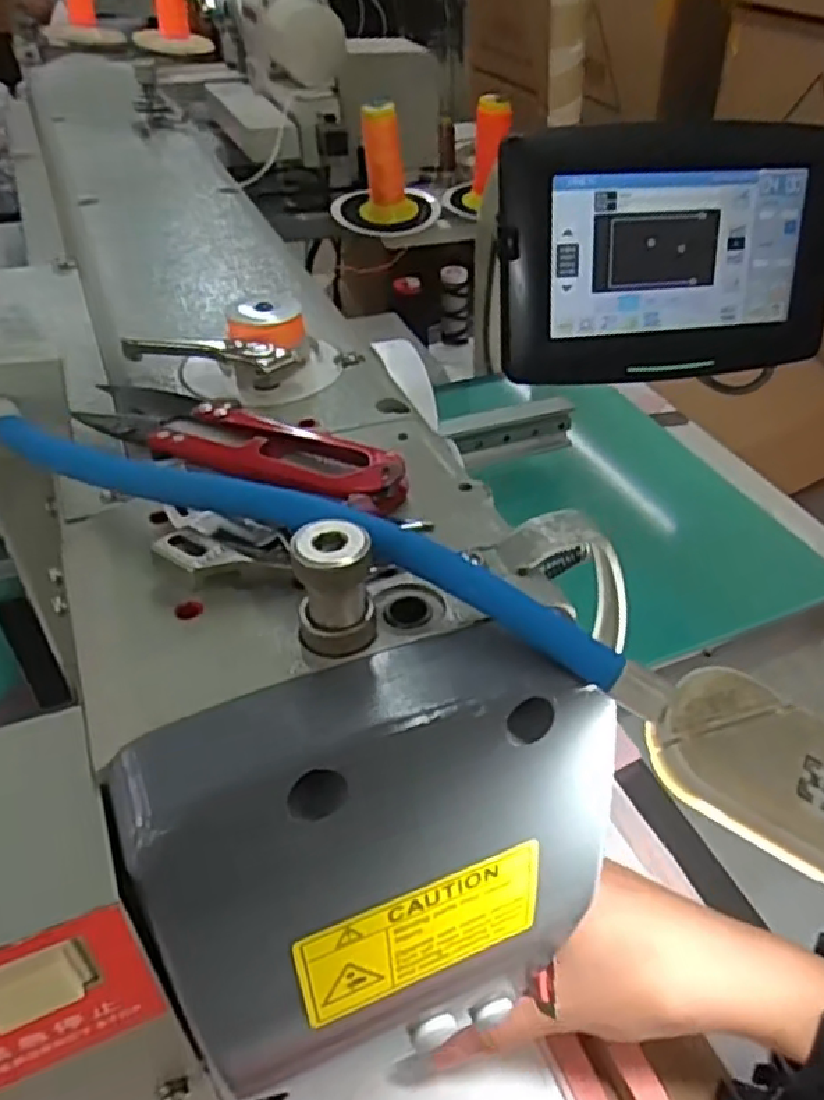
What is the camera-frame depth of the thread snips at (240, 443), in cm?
24.1
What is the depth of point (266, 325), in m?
0.272
